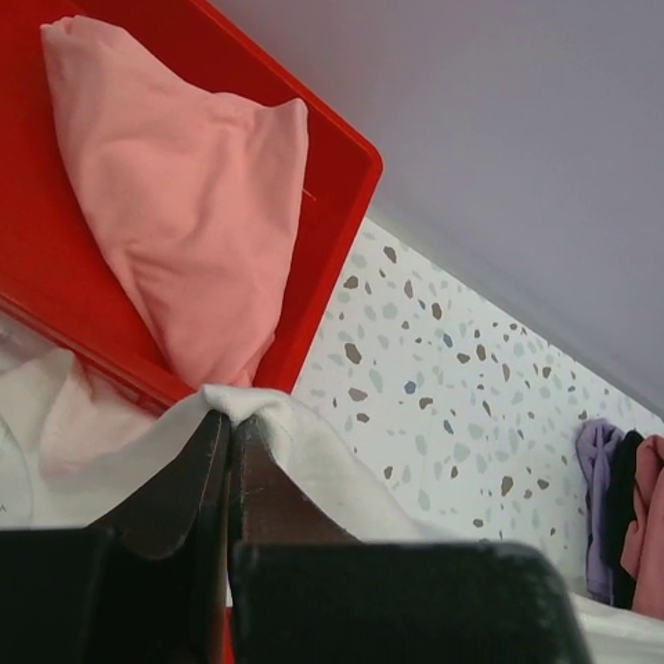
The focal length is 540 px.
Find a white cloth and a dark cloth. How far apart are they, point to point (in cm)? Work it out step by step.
White cloth: pixel (68, 425), depth ≈ 35.3 cm
Dark cloth: pixel (619, 498), depth ≈ 55.5 cm
Offset across the image ≈ 51.0 cm
Depth offset = 55.5 - 35.3 = 20.2 cm
Straight-line distance = √(offset across the image² + depth offset²) = √(51.0² + 20.2²) = 54.9 cm
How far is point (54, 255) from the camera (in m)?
0.38
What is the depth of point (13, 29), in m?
0.41
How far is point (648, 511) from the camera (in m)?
0.53
